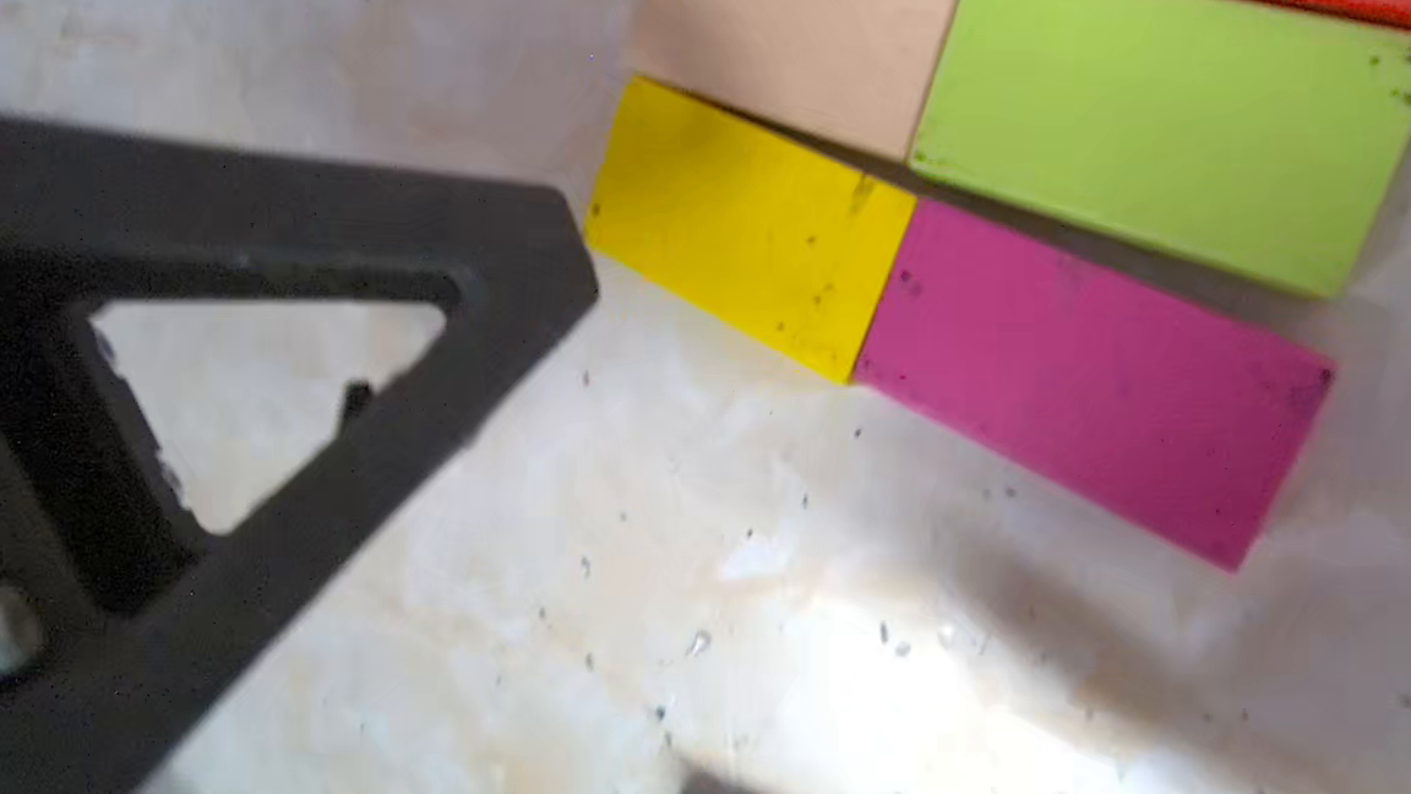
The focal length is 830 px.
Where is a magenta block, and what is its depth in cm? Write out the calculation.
Location: (1131, 395)
Endpoints: (887, 290), (1289, 469)
Apparent size = sqrt((1289 - 887)^2 + (469 - 290)^2) = 440 px
Real size: about 5.9 cm
Distance = focal length * real size / apparent size = 830 * 5.9 / 440 = 11.1 cm
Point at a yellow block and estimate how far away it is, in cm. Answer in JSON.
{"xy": [722, 211], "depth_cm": 13.9}
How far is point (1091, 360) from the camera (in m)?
0.114
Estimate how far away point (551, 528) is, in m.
0.181
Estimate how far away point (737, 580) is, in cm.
16.0
